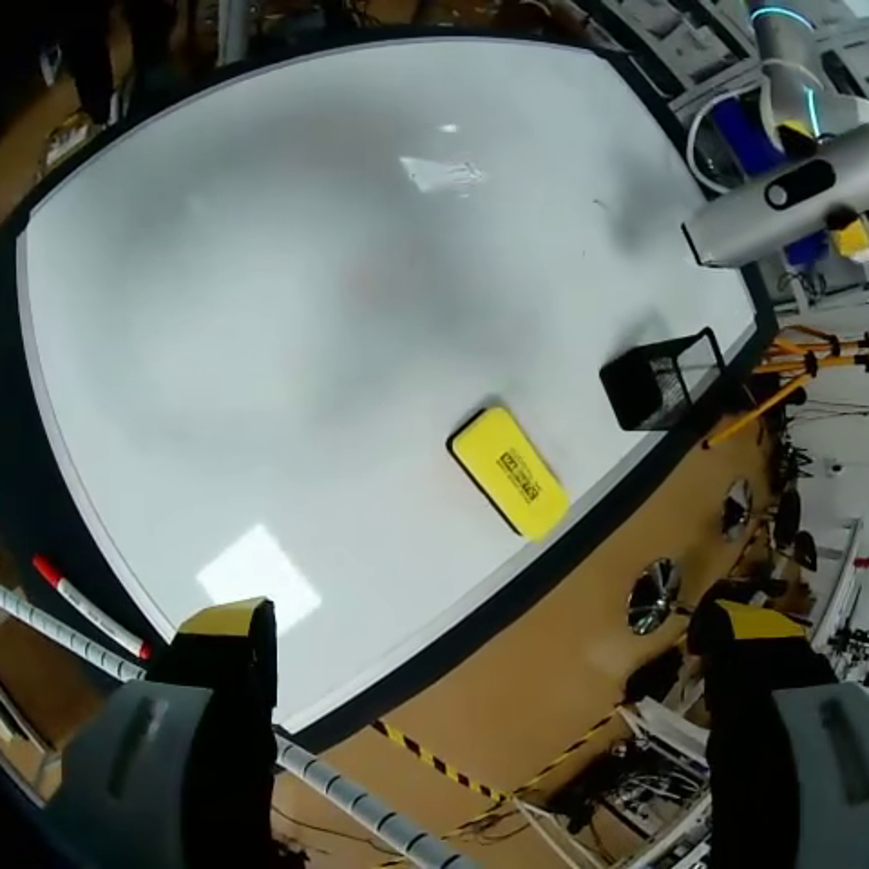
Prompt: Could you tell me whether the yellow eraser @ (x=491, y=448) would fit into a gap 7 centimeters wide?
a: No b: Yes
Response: b

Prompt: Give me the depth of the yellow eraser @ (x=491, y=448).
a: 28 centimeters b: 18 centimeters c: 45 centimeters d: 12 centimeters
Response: a

